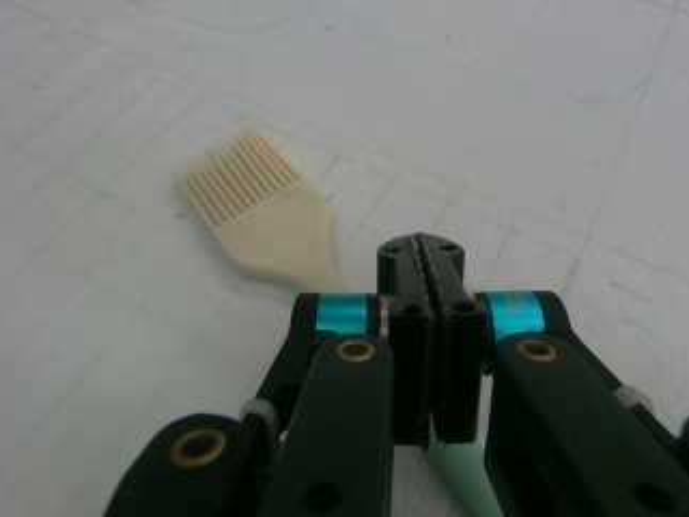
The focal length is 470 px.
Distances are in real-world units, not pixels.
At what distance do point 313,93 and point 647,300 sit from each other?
125mm

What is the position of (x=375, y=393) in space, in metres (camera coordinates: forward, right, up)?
(0.059, 0.004, -0.017)

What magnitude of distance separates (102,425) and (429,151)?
119 millimetres

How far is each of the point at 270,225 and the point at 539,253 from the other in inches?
3.08

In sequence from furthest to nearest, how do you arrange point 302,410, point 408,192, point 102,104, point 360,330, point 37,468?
point 102,104, point 408,192, point 37,468, point 360,330, point 302,410

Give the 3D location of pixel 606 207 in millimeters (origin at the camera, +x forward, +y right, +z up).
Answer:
(136, 79, 15)

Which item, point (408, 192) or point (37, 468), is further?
point (408, 192)

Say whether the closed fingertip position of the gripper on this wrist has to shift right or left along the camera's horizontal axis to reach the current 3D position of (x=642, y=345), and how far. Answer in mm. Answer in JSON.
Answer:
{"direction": "right", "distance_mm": 61}

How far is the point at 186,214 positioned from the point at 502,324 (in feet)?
0.339

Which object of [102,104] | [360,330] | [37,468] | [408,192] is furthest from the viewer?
[102,104]

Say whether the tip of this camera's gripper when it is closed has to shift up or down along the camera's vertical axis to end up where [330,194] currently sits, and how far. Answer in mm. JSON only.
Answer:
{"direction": "up", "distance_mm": 26}

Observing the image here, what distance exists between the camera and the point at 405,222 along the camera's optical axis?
138 millimetres

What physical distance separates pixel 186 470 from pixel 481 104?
14.8 cm

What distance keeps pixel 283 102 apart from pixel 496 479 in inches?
5.42

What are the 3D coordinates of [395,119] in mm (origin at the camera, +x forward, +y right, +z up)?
(159, 17, 47)

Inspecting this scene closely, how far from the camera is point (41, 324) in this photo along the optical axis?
0.423 ft

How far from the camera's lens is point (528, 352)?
6.9 centimetres

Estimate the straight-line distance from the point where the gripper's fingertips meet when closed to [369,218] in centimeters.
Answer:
3.4

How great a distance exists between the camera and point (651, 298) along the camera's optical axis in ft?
0.397

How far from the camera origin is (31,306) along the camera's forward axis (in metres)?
0.132

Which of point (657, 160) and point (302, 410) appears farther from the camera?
point (657, 160)

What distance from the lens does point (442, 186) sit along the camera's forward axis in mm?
144

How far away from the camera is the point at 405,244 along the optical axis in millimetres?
100

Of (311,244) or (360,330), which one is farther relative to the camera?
(311,244)

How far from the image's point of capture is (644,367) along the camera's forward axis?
0.112m

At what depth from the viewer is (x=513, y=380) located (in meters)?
0.063

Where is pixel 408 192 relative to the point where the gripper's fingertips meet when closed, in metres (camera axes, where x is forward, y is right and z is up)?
(0.031, 0.005, 0.027)
